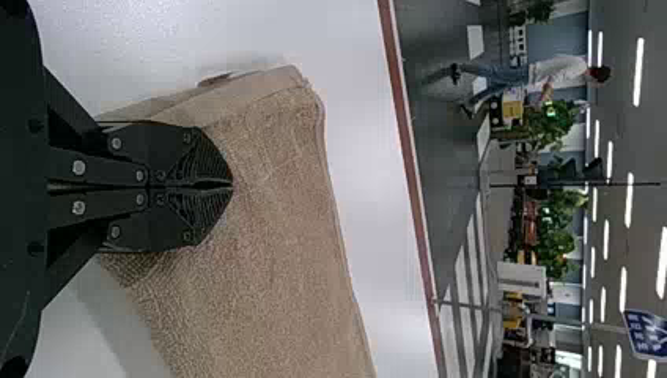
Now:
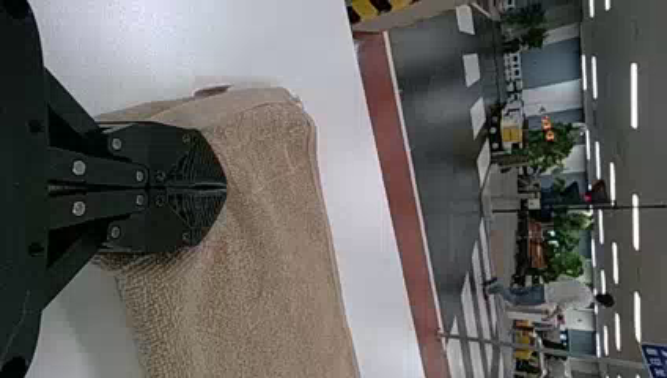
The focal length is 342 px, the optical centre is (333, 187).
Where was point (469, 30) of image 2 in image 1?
[475, 1]
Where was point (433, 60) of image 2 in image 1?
[437, 30]
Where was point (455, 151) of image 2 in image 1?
[455, 125]
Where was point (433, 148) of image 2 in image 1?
[434, 120]
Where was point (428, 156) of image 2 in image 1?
[429, 128]
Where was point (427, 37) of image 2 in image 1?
[432, 5]
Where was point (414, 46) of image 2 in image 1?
[419, 14]
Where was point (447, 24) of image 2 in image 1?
out of view
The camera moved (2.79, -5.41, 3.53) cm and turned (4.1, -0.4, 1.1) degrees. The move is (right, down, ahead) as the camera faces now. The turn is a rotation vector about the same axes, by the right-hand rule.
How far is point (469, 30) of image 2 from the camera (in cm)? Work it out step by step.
In image 1: (475, 1)
Lens distortion: small
With the camera's turn undone = (475, 1) rotated by (-4.1, 0.4, -1.1) degrees = (469, 29)
Parallax in y = 29 - 30 = -1 px, too small to triangulate
Depth by eye ≈ 585.9 cm
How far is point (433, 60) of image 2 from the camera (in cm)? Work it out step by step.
In image 1: (437, 30)
Lens distortion: small
With the camera's turn undone = (437, 30) rotated by (-4.1, 0.4, -1.1) degrees = (434, 57)
Parallax in y = 57 - 60 = -3 px, too small to triangulate
Depth by eye ≈ 373.0 cm
